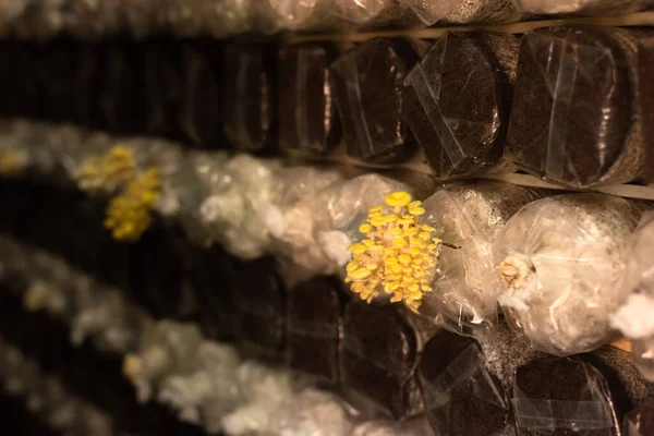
Input: Of point (547, 111) and point (289, 305), which has the smaller depth?
Output: point (547, 111)
Input: Depth estimate for the yellow mushroom cluster @ (395, 253), please. In mm, please. Just the number.
Output: 638
Input: Estimate how far from the lens point (548, 374) is. In mm, please. Just the number.
Output: 609
Input: How far does point (547, 111) sit from the yellow mushroom cluster @ (395, 253)? In mm, please. Just the number.
Output: 140
Input: Measure point (548, 374) to point (289, 305), straight line. In mm, please. Just the number.
Output: 281
Input: From where this photo was taken, how far away is point (458, 239)? In mm, please. Just the number.
Output: 646
